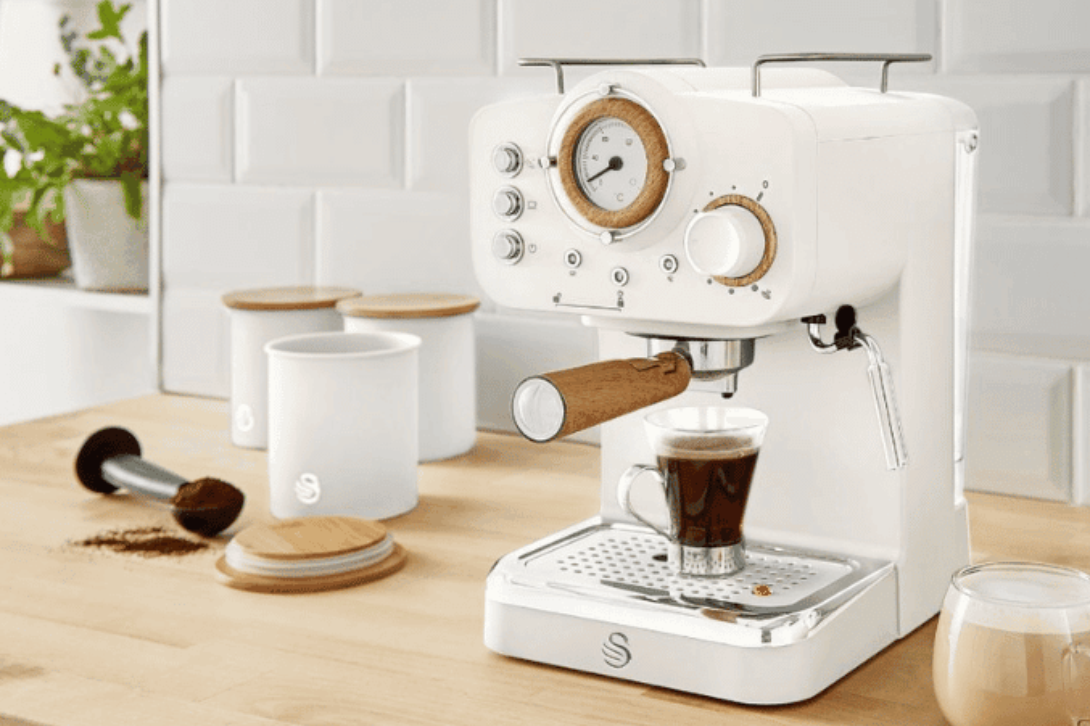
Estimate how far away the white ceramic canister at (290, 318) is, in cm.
142.6
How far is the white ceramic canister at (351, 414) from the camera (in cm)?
117.6
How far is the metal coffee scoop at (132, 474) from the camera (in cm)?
122.3
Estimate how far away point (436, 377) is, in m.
1.388
